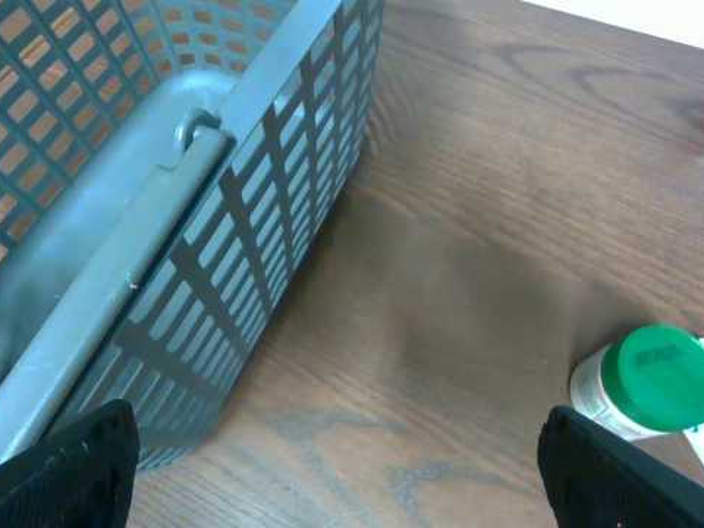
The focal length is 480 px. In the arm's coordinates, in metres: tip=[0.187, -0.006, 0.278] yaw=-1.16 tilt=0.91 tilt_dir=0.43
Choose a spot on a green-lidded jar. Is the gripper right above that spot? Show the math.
Green-lidded jar: at (647, 386)
Going straight down, the gripper lands at: (342, 480)
Error right in the image ≈ 0.192 m
Error up in the image ≈ 0.053 m
Image right, in the arm's axes = (cos(yaw), sin(yaw)) = (cos(-1.16), sin(-1.16)) = (0.399, -0.917)
Image up, in the arm's axes = (-sin(yaw), cos(yaw)) = (0.917, 0.399)
Move = error right · image right + error up · image up = 0.192 · (0.399, -0.917) + 0.053 · (0.917, 0.399) = (0.125, -0.155) m
Goal = tip + move = (0.187, -0.006) + (0.125, -0.155) = (0.312, -0.161) m
Length of the move = √(0.125² + (-0.155)²) = 0.199 m
Lined up (within 0.02 m)? 0.199 ≥ 0.02, so no
